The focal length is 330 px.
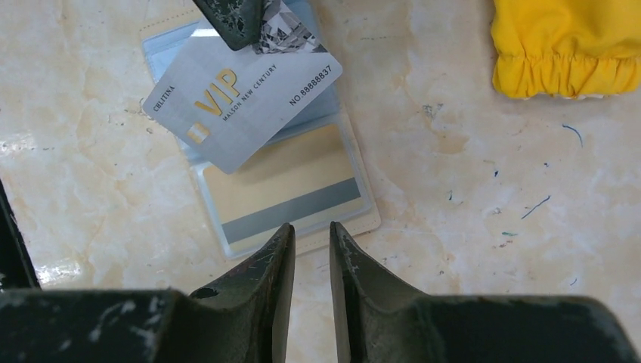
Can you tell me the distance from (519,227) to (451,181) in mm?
61

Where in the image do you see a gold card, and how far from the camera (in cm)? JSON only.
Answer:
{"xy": [287, 189], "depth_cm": 19.9}

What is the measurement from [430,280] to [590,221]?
0.398ft

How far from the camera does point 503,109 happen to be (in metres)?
0.21

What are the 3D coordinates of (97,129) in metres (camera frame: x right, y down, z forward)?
(-0.134, -0.032, 0.194)

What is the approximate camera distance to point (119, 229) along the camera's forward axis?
0.671 ft

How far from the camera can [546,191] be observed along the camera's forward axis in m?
0.22

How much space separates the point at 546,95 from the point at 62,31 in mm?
298

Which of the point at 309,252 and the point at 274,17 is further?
the point at 309,252

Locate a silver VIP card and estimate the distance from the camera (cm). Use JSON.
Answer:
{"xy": [242, 105], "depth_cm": 14.9}

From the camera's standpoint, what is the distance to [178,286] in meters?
0.21

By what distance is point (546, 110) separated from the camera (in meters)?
0.21

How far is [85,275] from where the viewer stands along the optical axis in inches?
8.18

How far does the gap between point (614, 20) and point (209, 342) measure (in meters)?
0.22

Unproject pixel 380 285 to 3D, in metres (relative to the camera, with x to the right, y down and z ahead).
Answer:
(0.015, 0.025, 0.079)

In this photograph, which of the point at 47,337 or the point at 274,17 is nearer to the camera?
the point at 47,337

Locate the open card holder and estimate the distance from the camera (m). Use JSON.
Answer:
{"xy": [370, 218], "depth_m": 0.212}

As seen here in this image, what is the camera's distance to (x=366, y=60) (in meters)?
0.20

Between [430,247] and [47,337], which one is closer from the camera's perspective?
[47,337]

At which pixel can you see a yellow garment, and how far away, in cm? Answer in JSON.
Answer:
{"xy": [567, 46], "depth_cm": 17.9}

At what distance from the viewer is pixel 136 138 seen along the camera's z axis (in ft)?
0.65
